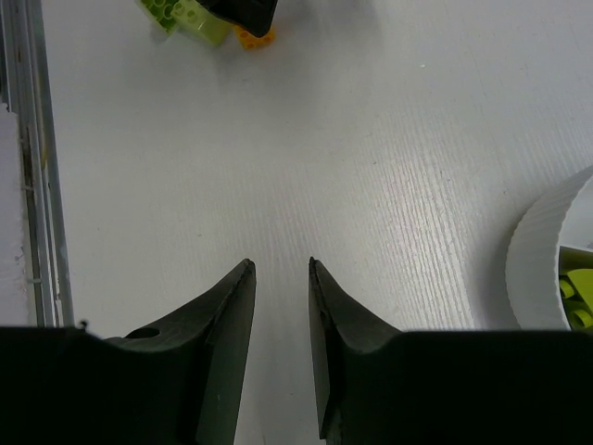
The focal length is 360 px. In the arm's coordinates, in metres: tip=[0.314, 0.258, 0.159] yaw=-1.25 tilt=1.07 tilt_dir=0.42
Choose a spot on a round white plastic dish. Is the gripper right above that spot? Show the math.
Round white plastic dish: pixel (559, 222)
Spot straight below the gripper: (319, 280)
Offset right in the picture ≈ 0.130 m
Offset up in the picture ≈ 0.026 m
Picture right, in the arm's axes = (cos(yaw), sin(yaw)) = (cos(-1.25), sin(-1.25)) = (0.315, -0.949)
Picture up, in the arm's axes = (-sin(yaw), cos(yaw)) = (0.949, 0.315)
Move = offset right * picture right + offset up * picture up = 0.130 * (0.315, -0.949) + 0.026 * (0.949, 0.315) = (0.066, -0.115) m
New position = tip + move = (0.314, 0.258) + (0.066, -0.115) = (0.380, 0.143) m
Distance to move = sqrt(0.066^2 + (-0.115)^2) = 0.133 m
Lined up (within 0.02 m)? 0.133 >= 0.02, so no
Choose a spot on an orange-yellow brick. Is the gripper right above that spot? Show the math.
Orange-yellow brick: pixel (250, 42)
Spot straight below the gripper: (319, 280)
Offset right in the picture ≈ -0.062 m
Offset up in the picture ≈ 0.211 m
Picture right, in the arm's axes = (cos(yaw), sin(yaw)) = (cos(-1.25), sin(-1.25)) = (0.315, -0.949)
Picture up, in the arm's axes = (-sin(yaw), cos(yaw)) = (0.949, 0.315)
Move = offset right * picture right + offset up * picture up = -0.062 * (0.315, -0.949) + 0.211 * (0.949, 0.315) = (0.181, 0.125) m
New position = tip + move = (0.314, 0.258) + (0.181, 0.125) = (0.495, 0.383) m
Distance to move = sqrt(0.181^2 + 0.125^2) = 0.220 m
Lined up (within 0.02 m)? 0.220 >= 0.02, so no
